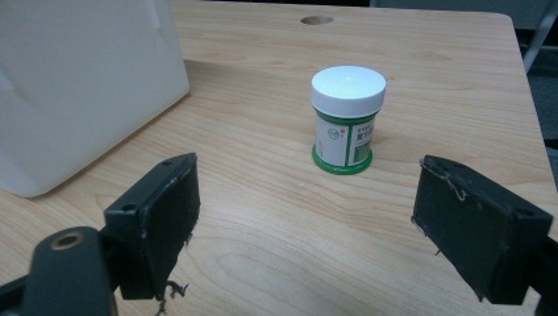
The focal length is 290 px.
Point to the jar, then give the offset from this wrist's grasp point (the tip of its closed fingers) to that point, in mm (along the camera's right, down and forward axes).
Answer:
[346,119], offset (27, -27, 39)

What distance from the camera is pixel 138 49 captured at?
208 mm

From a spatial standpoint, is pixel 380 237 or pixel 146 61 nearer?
pixel 380 237

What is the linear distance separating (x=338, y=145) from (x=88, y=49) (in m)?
0.165

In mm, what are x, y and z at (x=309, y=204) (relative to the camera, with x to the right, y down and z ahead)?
(18, 27, 162)

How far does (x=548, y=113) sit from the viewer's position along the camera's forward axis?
1.193m

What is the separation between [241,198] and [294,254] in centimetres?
4.8

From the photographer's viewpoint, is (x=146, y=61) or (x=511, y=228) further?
(x=146, y=61)

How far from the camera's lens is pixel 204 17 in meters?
0.498

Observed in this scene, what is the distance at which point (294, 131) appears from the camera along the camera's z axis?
21.7 cm

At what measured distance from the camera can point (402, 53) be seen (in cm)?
31.5

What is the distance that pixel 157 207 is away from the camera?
0.226 feet

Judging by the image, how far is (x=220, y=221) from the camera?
0.156m

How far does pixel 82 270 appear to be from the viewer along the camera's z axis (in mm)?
52

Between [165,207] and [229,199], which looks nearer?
[165,207]

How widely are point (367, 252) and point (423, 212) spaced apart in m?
0.053

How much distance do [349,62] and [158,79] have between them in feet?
0.633

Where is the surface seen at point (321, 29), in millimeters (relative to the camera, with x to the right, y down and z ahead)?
(60, -179, 399)
